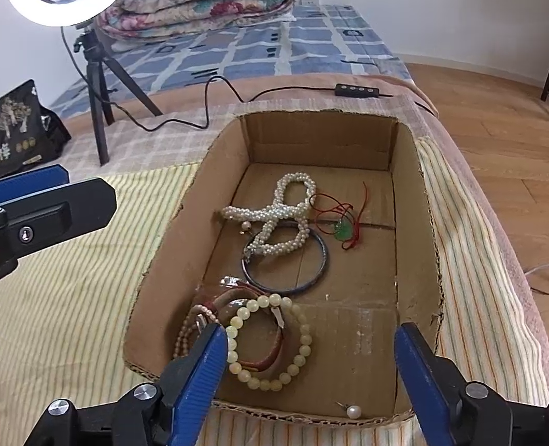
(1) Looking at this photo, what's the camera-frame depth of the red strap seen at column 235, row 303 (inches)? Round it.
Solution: Approximately 8 in
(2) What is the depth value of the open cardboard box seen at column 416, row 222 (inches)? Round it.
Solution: Approximately 8 in
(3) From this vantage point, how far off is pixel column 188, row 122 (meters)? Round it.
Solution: Approximately 0.45 m
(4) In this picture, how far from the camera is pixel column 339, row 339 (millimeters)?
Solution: Approximately 200 mm
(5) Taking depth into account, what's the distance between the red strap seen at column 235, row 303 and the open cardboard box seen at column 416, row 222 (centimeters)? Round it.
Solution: Approximately 14 cm
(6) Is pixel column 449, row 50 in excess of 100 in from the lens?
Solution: No
